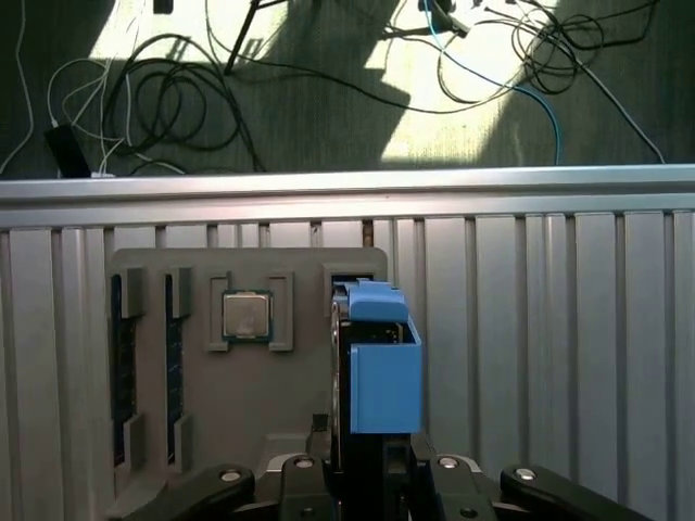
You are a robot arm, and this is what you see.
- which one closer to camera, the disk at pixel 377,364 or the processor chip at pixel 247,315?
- The disk
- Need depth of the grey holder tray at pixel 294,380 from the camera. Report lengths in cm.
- 32 cm
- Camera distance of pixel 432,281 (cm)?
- 33 cm
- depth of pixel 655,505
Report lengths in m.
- 0.34 m
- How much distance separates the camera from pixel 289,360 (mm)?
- 323 mm
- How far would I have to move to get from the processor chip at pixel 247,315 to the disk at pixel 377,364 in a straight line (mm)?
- 211 mm
